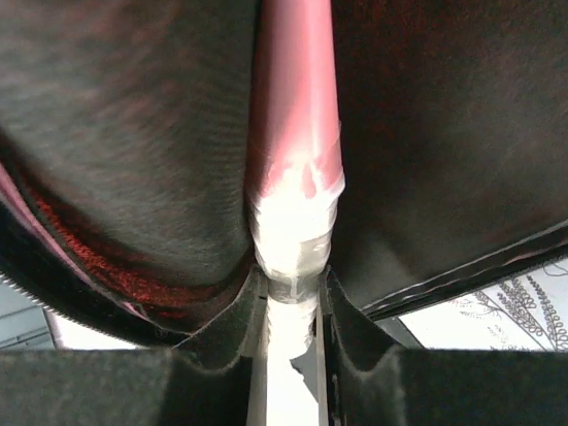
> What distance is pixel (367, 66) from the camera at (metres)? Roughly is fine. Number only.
0.14
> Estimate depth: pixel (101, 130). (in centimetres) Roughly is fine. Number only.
7
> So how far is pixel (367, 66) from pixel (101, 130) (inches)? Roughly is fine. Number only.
4
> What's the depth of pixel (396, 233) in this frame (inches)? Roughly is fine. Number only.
7
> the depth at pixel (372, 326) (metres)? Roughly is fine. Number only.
0.09
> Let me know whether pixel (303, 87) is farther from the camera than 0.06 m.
yes
